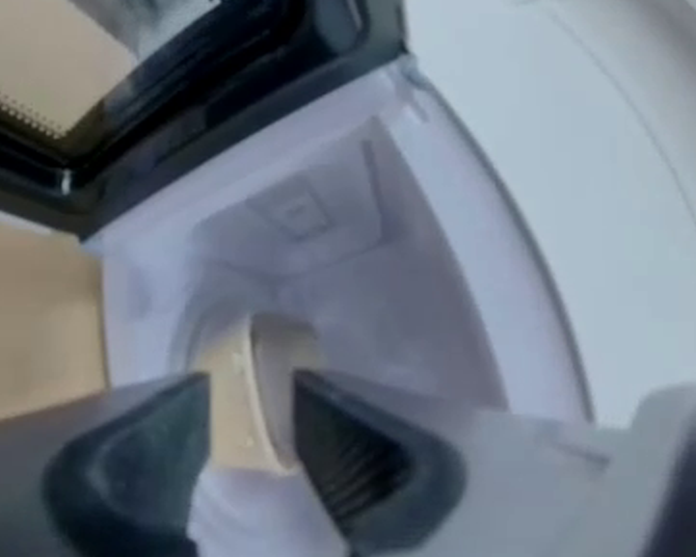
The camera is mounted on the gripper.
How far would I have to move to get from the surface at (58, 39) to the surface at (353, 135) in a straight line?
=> 141 mm
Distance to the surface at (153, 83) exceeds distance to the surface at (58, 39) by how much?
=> 41 mm
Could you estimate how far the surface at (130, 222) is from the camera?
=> 148 mm
